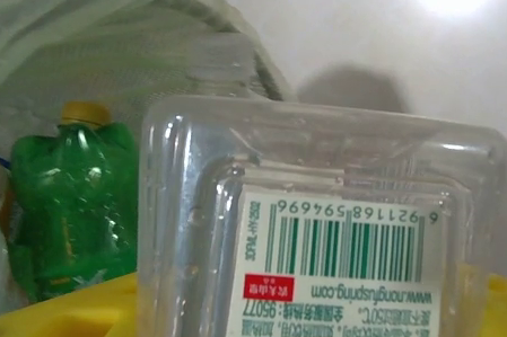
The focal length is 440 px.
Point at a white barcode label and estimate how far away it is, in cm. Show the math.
Position in the image: (333, 326)
Edges: (231, 304), (438, 318)
Span in pixels = √((438 - 231)² + (318 - 304)²) = 207 px
True span ≈ 2.9 cm
Distance = focal length · true span / span in pixels = 440 · 2.9 / 207 = 6.2 cm
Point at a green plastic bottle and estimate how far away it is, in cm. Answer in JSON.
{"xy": [75, 179], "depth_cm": 20.6}
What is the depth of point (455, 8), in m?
0.389
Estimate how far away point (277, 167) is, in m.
0.066
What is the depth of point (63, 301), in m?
0.073
